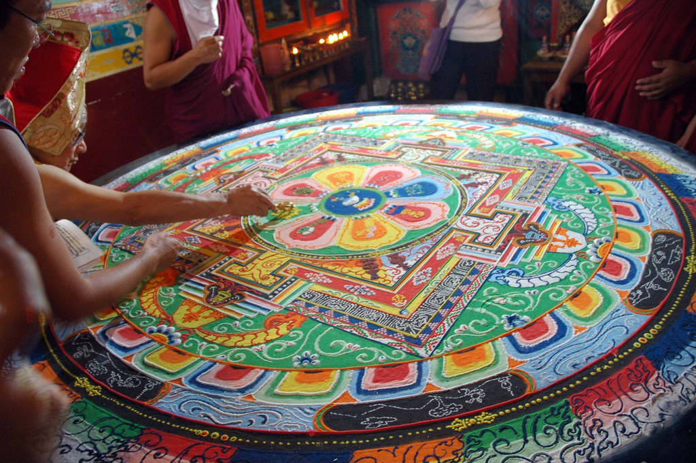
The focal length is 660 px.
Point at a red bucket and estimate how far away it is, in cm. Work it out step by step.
Pixel: (318, 98)
Opposite edges: (297, 101), (338, 95)
Apparent span = sqrt((338 - 297)^2 + (101 - 95)^2) = 41 px
Real span ≈ 25.9 cm
Depth = focal length * real span / apparent span = 660 * 25.9 / 41 = 416.9 cm
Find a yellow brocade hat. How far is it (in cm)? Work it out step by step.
Pixel: (54, 89)
Opposite edges: (39, 149), (69, 21)
Apparent span = sqrt((69 - 39)^2 + (149 - 21)^2) = 131 px
Real span ≈ 33.4 cm
Depth = focal length * real span / apparent span = 660 * 33.4 / 131 = 168.3 cm
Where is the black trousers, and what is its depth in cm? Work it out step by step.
Pixel: (468, 66)
Opposite edges: (430, 92), (499, 52)
Apparent span = sqrt((499 - 430)^2 + (92 - 52)^2) = 80 px
Real span ≈ 41.3 cm
Depth = focal length * real span / apparent span = 660 * 41.3 / 80 = 340.7 cm
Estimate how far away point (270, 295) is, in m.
1.399
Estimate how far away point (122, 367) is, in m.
1.255
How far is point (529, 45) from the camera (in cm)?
430.1
